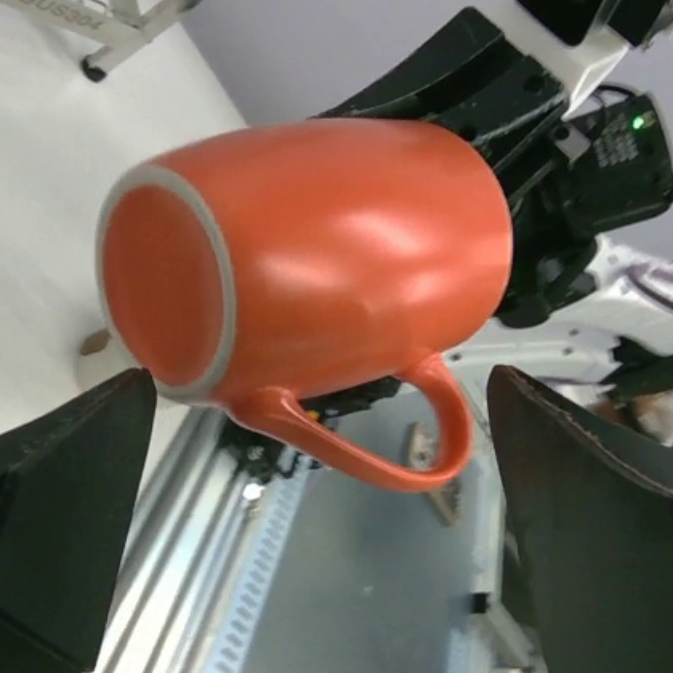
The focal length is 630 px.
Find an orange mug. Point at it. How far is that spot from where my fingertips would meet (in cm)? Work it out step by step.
Where the fingertips would meet: at (318, 382), depth ≈ 14.9 cm
Orange mug: at (282, 265), depth ≈ 13.7 cm
Ahead = object depth − fingertip depth = 13.7 − 14.9 = -1.2 cm
Right of the fingertips ≈ -0.8 cm
Down from the fingertips ≈ -2.7 cm
Total distance = √(ahead² + right² + down²) = √((-1.2)² + (-0.8)² + (-2.7)²) = 3.1 cm
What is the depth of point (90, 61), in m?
0.542
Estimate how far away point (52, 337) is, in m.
0.444
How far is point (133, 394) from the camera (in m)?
0.136
